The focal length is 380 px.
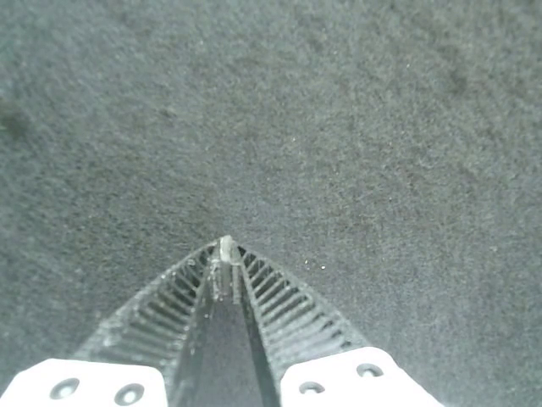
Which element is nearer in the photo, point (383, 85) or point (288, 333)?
point (288, 333)

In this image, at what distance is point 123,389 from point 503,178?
164 mm

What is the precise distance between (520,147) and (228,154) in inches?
4.83

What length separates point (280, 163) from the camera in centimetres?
15.3

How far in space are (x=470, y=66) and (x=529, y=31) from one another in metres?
0.026

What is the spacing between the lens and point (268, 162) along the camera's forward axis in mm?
152

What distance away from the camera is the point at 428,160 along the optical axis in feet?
0.526

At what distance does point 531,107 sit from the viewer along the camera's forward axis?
15.9 centimetres

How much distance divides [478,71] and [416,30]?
0.103 feet

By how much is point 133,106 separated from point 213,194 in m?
0.044

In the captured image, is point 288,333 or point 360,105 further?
point 360,105

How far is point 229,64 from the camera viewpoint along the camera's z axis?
0.147m

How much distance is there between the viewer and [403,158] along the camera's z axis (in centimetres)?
15.9

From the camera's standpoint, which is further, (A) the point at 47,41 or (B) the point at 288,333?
(A) the point at 47,41

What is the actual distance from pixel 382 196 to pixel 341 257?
0.099 feet

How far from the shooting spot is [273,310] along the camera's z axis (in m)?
0.096

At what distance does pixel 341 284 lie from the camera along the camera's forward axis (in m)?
0.157

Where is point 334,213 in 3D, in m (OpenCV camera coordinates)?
(0.029, 0.007, 0.156)

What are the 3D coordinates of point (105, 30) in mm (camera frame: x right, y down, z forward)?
(-56, -59, 139)

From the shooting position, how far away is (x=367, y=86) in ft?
0.514

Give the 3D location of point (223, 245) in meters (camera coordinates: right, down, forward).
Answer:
(-0.012, 0.016, 0.125)
